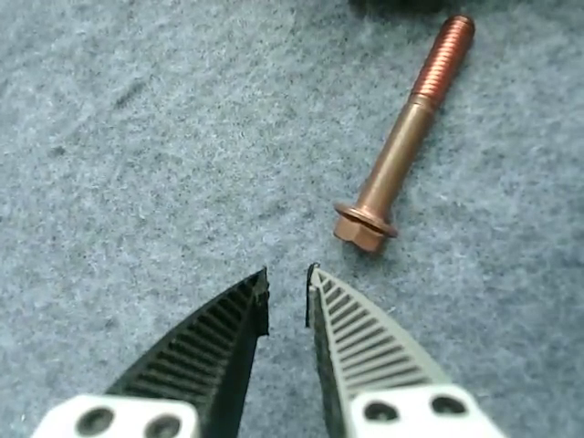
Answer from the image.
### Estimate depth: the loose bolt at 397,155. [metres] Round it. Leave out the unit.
0.12

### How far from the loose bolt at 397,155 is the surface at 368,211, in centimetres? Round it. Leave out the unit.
2

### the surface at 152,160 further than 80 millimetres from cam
yep

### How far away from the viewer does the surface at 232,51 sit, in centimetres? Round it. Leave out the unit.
15

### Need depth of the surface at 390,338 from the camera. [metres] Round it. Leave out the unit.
0.09

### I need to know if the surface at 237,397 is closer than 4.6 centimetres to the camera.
nope

